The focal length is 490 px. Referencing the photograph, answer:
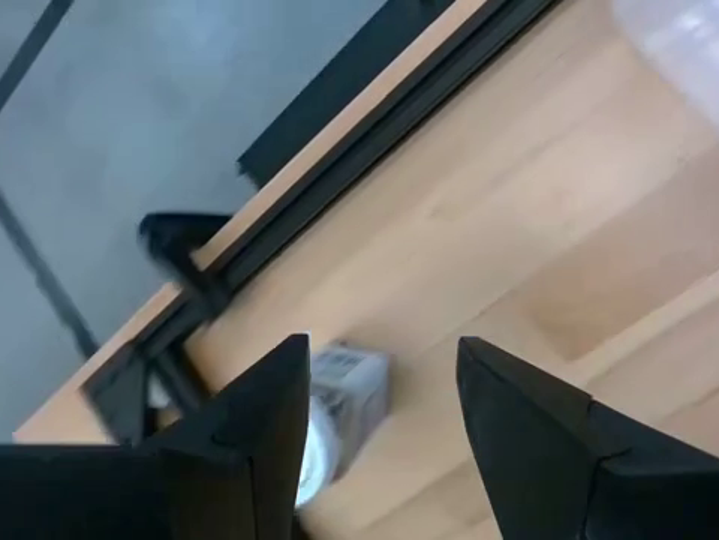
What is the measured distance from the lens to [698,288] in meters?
0.236

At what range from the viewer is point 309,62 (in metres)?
1.136

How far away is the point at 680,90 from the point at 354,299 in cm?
18.9

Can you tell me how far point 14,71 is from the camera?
140.9cm

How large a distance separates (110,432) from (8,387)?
1.585 metres

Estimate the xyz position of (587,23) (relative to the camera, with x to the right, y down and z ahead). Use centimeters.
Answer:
(11.0, -11.9, 24.0)

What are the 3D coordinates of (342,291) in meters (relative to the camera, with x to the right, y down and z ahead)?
(-0.011, 0.013, 0.288)

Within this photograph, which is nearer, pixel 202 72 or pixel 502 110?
pixel 502 110

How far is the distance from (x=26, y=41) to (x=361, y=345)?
1.657 meters

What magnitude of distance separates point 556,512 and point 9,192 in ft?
5.922

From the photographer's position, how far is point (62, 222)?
1.393 metres

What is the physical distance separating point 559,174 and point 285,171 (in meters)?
0.146

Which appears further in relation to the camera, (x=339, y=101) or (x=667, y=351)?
(x=339, y=101)

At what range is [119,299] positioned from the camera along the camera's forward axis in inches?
53.31

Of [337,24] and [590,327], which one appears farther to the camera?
[337,24]

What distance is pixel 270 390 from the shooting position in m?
0.076

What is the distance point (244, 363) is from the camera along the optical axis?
1.017 feet

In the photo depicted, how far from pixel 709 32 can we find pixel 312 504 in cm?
32.5

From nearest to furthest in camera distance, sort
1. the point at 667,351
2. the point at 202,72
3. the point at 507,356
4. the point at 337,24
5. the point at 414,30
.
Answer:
the point at 507,356 → the point at 667,351 → the point at 414,30 → the point at 337,24 → the point at 202,72

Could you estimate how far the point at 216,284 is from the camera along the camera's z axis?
28.7cm

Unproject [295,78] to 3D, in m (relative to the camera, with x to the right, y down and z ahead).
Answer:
(-0.153, -0.454, 1.148)

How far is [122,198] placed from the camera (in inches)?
51.96

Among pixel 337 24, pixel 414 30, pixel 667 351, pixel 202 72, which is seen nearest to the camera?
pixel 667 351
